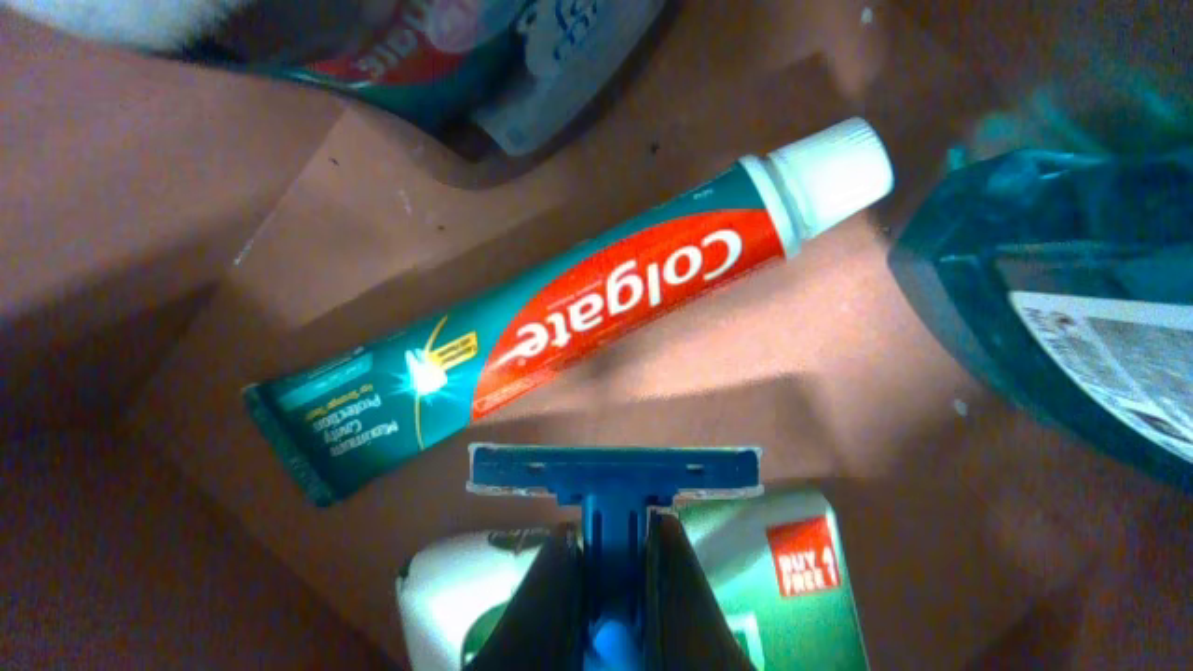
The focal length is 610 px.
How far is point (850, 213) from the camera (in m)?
0.115
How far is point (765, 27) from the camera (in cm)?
12.5
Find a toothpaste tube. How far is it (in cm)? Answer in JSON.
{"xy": [349, 416], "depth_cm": 13.4}
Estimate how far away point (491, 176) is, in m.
0.136
